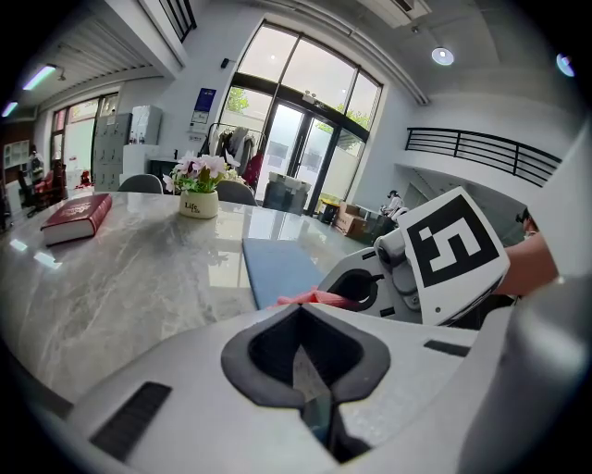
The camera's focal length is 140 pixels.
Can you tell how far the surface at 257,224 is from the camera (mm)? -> Depth: 461 mm.
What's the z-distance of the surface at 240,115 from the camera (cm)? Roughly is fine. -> About 226 cm.
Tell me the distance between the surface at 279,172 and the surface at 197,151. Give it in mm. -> The distance is about 1792 mm.
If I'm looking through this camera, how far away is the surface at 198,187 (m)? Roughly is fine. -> Around 0.34 m.
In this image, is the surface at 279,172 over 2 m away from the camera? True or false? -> True
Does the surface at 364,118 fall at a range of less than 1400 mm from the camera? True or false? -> False
